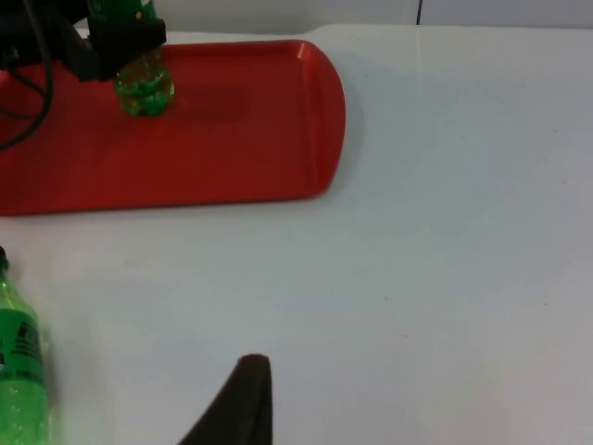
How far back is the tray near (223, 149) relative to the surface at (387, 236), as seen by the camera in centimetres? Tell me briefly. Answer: 7.6 cm behind.
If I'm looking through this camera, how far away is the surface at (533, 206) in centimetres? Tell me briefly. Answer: 51.9 cm or so.
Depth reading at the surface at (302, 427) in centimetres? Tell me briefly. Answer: Looks like 39.5 cm.
